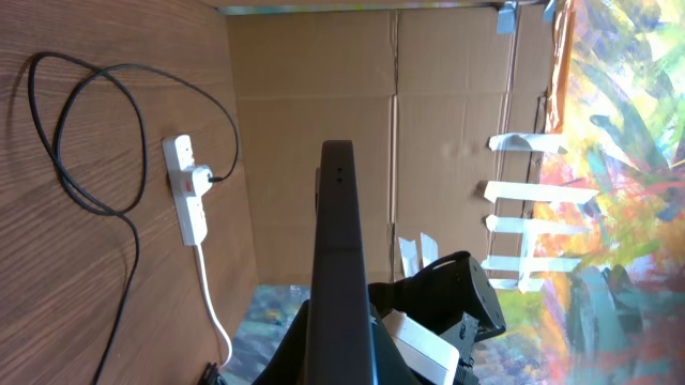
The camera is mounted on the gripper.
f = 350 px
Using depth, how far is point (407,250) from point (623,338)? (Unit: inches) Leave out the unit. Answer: 33.3
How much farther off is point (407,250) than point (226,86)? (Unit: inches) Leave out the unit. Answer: 7.9
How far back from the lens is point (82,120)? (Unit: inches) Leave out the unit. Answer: 16.7
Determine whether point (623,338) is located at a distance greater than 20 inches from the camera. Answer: Yes
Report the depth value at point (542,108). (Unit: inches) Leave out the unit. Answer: 37.1
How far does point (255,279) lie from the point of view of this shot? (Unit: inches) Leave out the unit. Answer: 43.9
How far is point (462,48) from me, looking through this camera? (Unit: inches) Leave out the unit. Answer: 35.5
